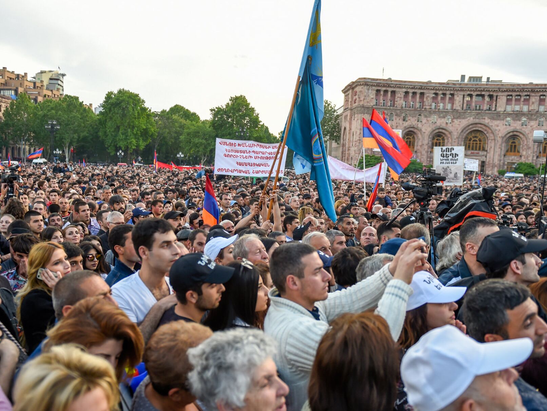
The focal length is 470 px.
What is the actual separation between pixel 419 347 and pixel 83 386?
129 centimetres

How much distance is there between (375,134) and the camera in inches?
522

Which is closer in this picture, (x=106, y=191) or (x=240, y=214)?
(x=240, y=214)

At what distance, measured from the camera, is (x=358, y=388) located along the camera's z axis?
2115mm

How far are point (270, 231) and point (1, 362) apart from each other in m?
5.92

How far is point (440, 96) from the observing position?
7012 cm

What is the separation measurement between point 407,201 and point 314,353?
12.0 m

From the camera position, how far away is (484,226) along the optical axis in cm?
411

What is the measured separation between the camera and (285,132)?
20.8 feet

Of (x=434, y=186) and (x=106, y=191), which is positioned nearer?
(x=434, y=186)

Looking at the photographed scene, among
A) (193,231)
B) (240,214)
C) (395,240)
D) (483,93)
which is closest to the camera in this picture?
(395,240)

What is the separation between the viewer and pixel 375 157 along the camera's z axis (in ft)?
196

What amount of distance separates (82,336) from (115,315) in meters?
0.18

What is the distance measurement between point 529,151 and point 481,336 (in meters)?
74.4

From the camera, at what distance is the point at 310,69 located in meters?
6.65

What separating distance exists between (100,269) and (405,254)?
397 centimetres

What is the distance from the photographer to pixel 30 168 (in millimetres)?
38967

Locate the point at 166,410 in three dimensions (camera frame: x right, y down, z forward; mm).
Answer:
(-521, 990, 2283)

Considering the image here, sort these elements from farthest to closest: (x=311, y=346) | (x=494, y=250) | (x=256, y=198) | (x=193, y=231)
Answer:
(x=256, y=198)
(x=193, y=231)
(x=494, y=250)
(x=311, y=346)

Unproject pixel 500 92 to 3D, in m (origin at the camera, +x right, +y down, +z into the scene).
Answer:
(33.34, -16.50, 69.28)

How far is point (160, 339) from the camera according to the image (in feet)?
7.46

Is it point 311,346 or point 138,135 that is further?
point 138,135

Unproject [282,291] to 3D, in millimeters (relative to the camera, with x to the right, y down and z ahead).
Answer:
(58, 546, 2985)
